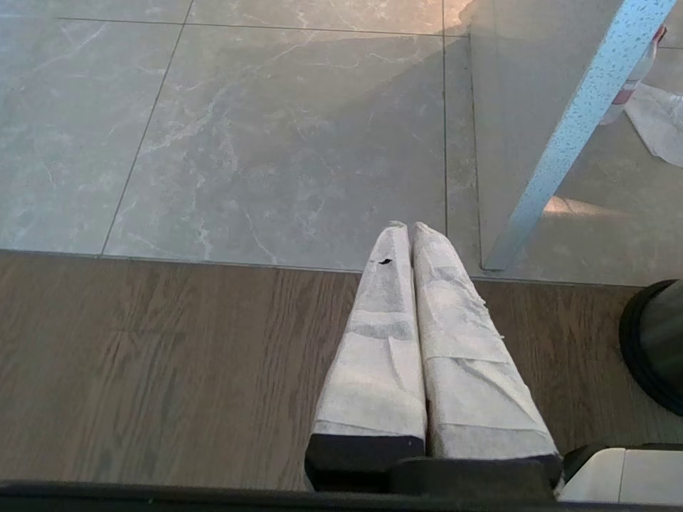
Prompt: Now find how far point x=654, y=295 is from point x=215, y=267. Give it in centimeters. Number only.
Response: 73.7

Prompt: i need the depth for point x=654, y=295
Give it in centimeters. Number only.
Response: 72.6

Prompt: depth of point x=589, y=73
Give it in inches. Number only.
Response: 16.2

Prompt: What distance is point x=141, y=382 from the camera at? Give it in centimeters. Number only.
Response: 72.6

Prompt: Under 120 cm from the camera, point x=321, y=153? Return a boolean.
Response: true

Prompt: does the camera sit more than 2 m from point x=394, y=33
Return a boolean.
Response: false

